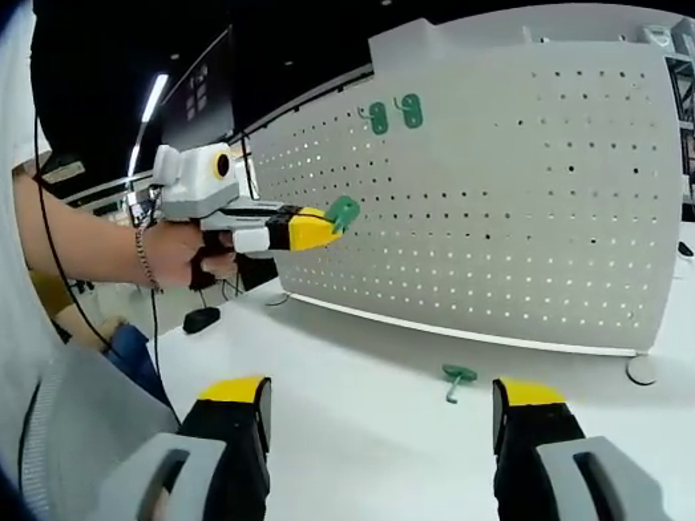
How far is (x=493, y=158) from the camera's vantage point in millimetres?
265

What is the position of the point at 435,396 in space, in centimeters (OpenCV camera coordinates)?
(9.6, 15.6, 28.2)

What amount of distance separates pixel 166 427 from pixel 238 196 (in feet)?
1.140

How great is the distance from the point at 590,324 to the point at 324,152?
45.5cm

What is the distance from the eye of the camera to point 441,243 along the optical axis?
347 mm

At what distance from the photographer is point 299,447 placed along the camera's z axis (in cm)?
24.9

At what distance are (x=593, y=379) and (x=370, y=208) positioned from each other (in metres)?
0.383

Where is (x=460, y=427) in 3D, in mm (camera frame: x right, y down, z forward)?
(109, 171, 231)

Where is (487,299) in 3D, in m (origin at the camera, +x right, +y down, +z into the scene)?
(0.179, 0.053, 0.330)

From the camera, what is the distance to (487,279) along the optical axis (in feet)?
1.053

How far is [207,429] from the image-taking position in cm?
7.0

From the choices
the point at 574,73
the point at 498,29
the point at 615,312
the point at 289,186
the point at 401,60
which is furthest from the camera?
the point at 401,60

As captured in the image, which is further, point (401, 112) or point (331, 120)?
point (331, 120)

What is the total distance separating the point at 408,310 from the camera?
0.426m

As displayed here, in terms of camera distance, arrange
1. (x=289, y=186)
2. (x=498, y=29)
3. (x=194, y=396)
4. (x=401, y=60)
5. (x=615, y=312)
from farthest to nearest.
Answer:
(x=401, y=60) > (x=498, y=29) > (x=289, y=186) > (x=194, y=396) > (x=615, y=312)

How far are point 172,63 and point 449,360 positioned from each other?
3.373 m

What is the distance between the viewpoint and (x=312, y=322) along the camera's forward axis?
0.514 meters

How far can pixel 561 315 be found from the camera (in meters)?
0.265

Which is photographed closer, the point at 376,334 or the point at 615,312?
the point at 615,312

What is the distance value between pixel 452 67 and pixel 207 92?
0.760 metres

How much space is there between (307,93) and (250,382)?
179.01 inches

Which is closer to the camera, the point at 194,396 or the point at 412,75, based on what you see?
the point at 412,75

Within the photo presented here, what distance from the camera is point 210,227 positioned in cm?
23.3
